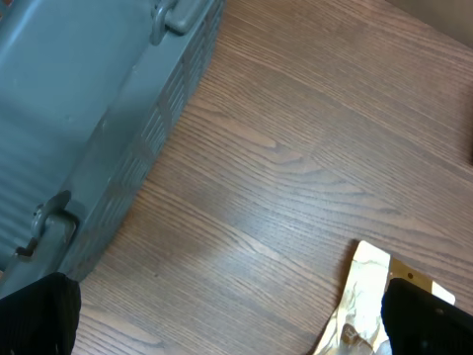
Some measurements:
Q1. Would the grey basket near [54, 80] remain out ahead of the end effector after it moves 0.76 meters forward?
[A] No
[B] Yes
A1. [A]

Q2. Tell me whether the grey basket is left or right of the end effector.
[A] left
[B] right
A2. [A]

Q3. wrist camera vertical offset from the tool axis to the grey basket
A3. 0.007 meters up

